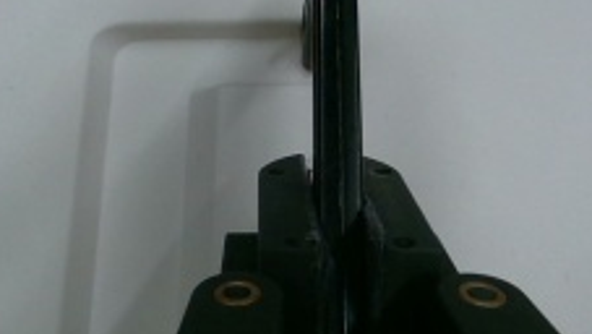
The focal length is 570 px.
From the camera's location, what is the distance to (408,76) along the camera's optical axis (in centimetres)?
16.1

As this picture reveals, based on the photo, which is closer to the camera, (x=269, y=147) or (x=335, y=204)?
(x=335, y=204)

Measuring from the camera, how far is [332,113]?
9.6cm

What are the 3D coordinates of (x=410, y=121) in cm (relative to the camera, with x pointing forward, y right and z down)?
(15.5, 3.1, -1.2)

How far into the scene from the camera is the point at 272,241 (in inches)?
3.20

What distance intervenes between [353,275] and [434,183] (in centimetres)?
6.5

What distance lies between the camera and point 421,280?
0.08 metres

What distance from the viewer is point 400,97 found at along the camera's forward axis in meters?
0.16

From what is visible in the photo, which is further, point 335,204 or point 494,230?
point 494,230

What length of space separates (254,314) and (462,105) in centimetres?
10.7

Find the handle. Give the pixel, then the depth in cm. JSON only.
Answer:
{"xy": [337, 58], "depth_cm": 10.0}

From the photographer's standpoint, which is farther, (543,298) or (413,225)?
(543,298)

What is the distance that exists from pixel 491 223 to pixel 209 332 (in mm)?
93

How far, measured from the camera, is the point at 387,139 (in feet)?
0.50

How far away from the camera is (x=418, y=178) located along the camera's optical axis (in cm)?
14.7

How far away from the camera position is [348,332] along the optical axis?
0.279 ft

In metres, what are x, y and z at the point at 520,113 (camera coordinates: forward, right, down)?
(0.156, 0.061, -0.014)
